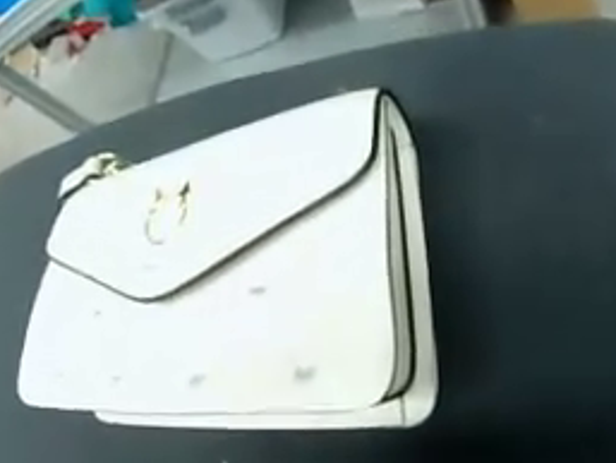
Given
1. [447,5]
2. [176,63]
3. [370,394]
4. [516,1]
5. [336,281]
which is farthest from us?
[176,63]

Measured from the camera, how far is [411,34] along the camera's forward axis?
1.10 meters

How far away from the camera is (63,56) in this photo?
2.16 metres

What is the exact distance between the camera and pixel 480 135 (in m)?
0.23

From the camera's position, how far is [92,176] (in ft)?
0.97

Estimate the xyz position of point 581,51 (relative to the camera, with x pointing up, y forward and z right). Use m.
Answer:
(0.095, 0.218, 0.135)

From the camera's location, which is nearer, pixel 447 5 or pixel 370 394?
pixel 370 394

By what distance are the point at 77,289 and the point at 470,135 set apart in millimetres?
203

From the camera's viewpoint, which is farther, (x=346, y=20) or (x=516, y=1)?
(x=346, y=20)

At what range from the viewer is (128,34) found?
6.197 feet

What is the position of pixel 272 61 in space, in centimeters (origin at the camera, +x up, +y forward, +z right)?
(44.7, 127.4, -9.6)

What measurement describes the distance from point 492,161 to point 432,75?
6.4 cm

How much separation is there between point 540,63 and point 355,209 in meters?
0.14

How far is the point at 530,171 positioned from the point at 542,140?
0.02 meters

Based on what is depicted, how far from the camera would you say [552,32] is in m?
0.23

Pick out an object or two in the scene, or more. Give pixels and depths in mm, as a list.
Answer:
- small metal clasp [166,209]: 218 mm
- bag [236,279]: 185 mm

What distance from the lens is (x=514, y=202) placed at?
20.7 centimetres

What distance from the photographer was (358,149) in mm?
181
